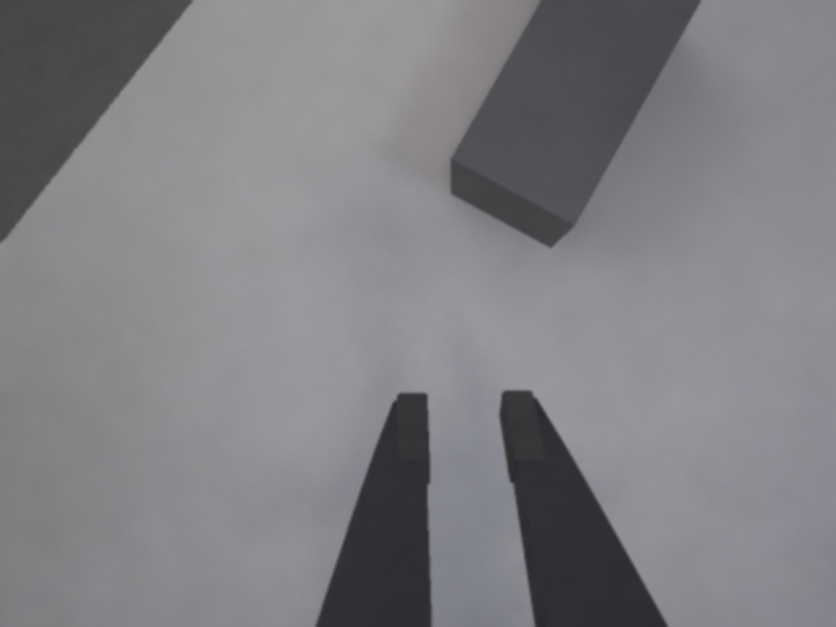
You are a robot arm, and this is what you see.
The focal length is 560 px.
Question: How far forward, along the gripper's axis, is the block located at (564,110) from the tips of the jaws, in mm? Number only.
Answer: 168

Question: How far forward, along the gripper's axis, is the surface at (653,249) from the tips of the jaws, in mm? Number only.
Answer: 171

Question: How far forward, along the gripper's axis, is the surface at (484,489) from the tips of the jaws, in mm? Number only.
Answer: 86

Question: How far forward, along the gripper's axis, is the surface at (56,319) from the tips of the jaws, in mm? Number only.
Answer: 164

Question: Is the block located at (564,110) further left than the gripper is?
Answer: no

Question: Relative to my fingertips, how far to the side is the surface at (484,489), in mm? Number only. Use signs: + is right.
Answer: 27

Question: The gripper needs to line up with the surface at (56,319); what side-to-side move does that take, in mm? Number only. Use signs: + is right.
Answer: -214

